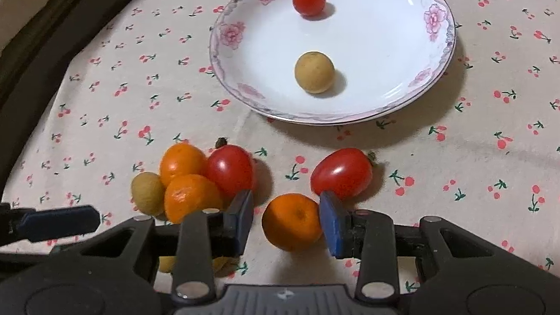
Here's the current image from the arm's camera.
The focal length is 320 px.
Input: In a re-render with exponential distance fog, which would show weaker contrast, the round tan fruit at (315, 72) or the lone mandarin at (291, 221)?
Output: the round tan fruit
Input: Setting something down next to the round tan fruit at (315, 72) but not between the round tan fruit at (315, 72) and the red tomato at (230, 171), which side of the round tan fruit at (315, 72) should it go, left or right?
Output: right
